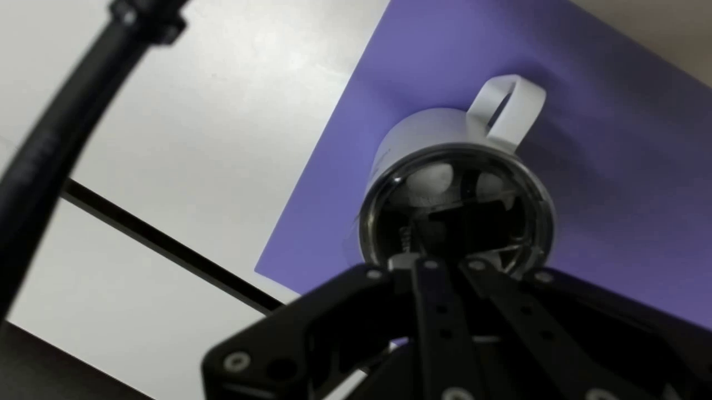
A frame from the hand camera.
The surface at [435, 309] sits 10 centimetres from the camera.
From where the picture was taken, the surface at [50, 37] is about 27 centimetres away.
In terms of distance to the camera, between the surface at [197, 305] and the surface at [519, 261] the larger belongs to the surface at [197, 305].
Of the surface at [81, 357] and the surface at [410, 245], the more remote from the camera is the surface at [81, 357].
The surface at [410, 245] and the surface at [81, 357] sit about 37 centimetres from each other.
